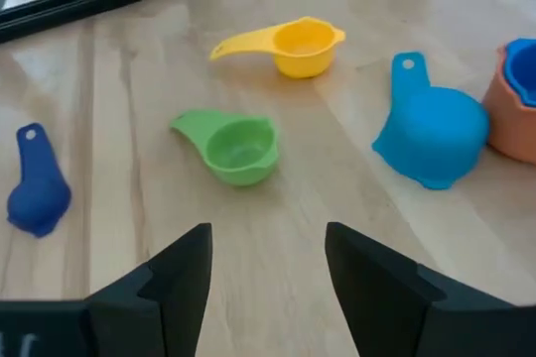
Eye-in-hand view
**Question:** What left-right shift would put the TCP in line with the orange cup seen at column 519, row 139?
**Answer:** Probably 18.7 cm right.

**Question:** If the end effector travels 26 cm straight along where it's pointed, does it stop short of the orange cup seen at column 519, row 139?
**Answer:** no

